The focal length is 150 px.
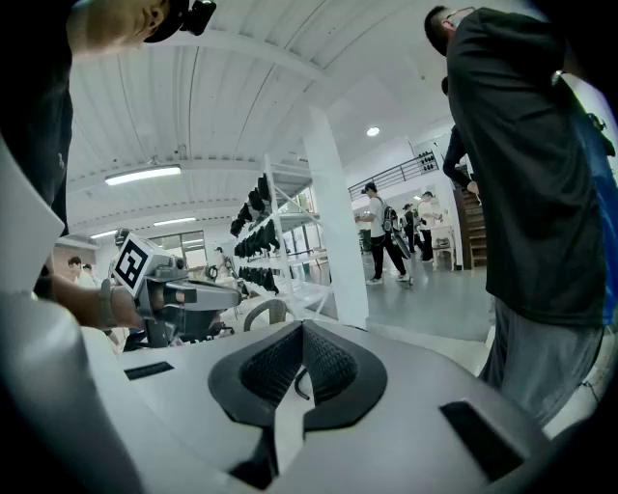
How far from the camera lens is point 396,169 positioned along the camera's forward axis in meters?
4.805

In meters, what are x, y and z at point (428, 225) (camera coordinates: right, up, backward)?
(2.515, 0.478, -2.535)

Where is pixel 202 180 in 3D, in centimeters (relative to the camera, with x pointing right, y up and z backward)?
(-215.3, 137.5, -245.3)

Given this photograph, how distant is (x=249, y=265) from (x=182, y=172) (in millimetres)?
1892

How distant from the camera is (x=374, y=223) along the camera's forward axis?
2132 mm

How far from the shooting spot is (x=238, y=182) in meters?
2.941

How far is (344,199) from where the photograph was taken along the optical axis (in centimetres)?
131.0

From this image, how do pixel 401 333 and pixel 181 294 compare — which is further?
pixel 401 333

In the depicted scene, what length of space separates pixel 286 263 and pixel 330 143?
4.147 ft

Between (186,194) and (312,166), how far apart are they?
10.342ft

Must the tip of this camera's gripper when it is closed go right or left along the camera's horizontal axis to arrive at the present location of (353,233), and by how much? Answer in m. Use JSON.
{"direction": "right", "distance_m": 0.442}

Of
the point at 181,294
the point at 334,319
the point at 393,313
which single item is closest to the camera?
the point at 181,294

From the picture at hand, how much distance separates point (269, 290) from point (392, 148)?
21.674ft

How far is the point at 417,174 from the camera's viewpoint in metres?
4.237

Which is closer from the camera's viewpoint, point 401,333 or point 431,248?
point 401,333

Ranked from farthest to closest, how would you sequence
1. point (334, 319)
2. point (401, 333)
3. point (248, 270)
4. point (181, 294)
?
point (248, 270), point (334, 319), point (401, 333), point (181, 294)

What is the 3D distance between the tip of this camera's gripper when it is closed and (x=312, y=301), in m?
1.288

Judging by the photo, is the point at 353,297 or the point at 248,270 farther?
the point at 248,270

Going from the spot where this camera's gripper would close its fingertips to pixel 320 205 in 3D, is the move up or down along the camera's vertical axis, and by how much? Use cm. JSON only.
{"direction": "up", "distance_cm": 45.5}

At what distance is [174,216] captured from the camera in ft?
10.227

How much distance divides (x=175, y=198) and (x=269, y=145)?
2.603 meters

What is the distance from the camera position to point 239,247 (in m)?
2.133

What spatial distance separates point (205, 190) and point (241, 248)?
2.080 m

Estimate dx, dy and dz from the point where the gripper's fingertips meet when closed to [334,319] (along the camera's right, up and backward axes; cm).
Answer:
(32.6, -80.6, -152.5)

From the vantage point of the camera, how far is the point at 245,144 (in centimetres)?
191.1

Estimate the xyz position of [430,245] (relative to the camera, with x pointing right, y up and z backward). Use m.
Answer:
(2.549, 0.053, -2.530)

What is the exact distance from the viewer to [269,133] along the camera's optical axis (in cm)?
181.6
